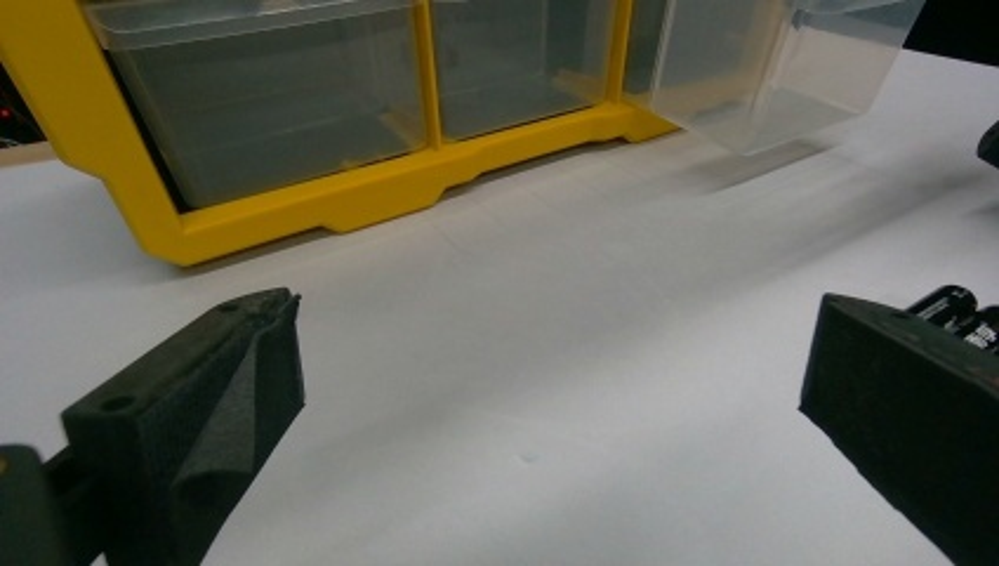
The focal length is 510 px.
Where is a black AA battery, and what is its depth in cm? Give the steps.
Location: (948, 305)
Endpoints: (933, 291), (955, 324)
Size in pixels = √((955 - 933)² + (324 - 291)²) = 40 px
Physical size ≈ 1.4 cm
Distance = focal length × physical size / size in pixels = 510 × 1.4 / 40 = 17.9 cm
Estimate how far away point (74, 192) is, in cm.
28.4
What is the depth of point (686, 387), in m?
0.175
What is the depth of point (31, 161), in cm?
31.6
